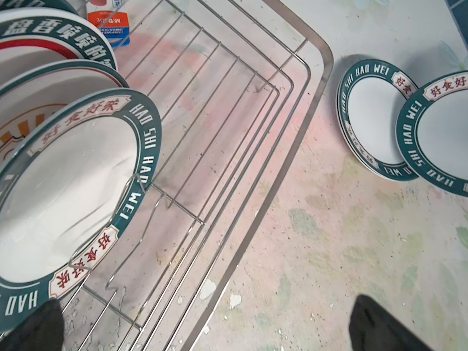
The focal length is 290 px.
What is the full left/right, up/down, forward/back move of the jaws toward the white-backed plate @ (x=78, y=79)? 85 mm to the left, 32 mm up, 138 mm forward
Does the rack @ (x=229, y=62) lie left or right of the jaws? Right
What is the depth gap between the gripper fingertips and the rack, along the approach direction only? 350 mm
